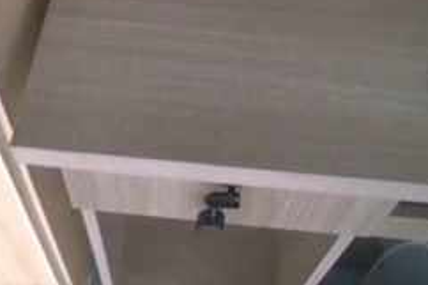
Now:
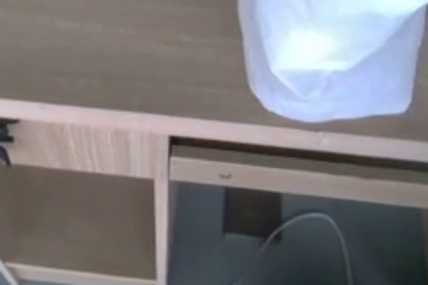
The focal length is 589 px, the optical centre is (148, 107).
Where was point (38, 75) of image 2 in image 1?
[281, 142]
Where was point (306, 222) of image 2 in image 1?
[407, 252]
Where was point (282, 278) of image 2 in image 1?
out of view
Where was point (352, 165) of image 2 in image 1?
out of view
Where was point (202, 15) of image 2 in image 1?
out of view
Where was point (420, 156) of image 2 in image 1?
out of view
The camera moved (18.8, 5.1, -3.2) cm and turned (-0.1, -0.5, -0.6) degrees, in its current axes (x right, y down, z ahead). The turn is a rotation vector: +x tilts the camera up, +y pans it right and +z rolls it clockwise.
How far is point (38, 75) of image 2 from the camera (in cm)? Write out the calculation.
Match in image 1: (281, 142)
Lens distortion: small
Corrected for the turn = (281, 142) rotated by (0.1, 0.5, 0.6) degrees = (286, 142)
Shift in x = 286 - 38 = 248 px
Pixels from centre = 286 - 148 = 138 px
Depth = (focal length · move right - pixels from centre · move ahead) / shift = (589 · 18.8 - 138 · (-3.2)) / 248 = (11073.2 - (-441.6)) / 248 = 11514.8 / 248 = 46.4 cm
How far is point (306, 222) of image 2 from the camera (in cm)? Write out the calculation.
Match in image 1: (407, 252)
Lens distortion: small
Corrected for the turn = (407, 252) rotated by (0.1, 0.5, 0.6) degrees = (412, 254)
Shift in x = 412 - 306 = 106 px
Pixels from centre = 412 - 148 = 264 px
Depth = (focal length · move right - pixels from centre · move ahead) / shift = (589 · 18.8 - 264 · (-3.2)) / 106 = (11073.2 - (-844.8)) / 106 = 11918 / 106 = 112.4 cm
